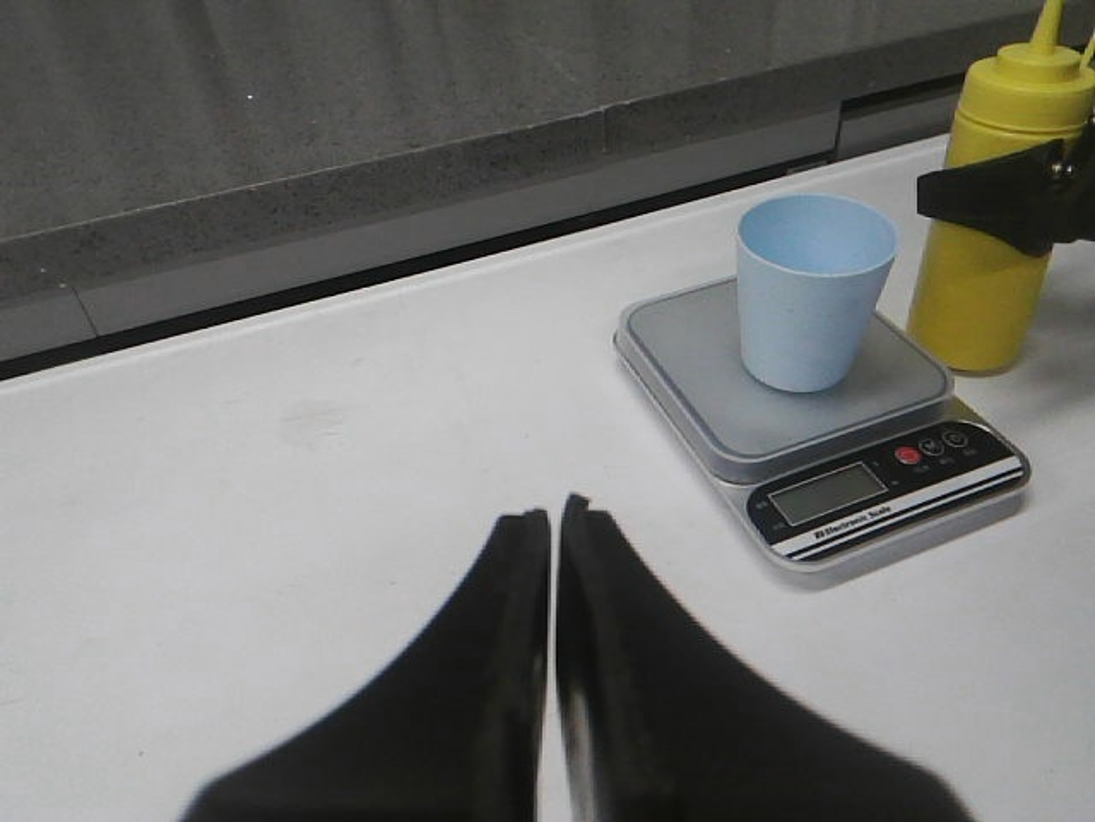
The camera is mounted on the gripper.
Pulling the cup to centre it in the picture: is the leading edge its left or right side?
left
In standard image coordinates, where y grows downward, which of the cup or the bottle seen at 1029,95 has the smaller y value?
the bottle
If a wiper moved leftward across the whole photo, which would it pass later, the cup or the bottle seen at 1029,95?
the cup
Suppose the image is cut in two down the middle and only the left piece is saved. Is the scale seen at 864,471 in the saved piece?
no
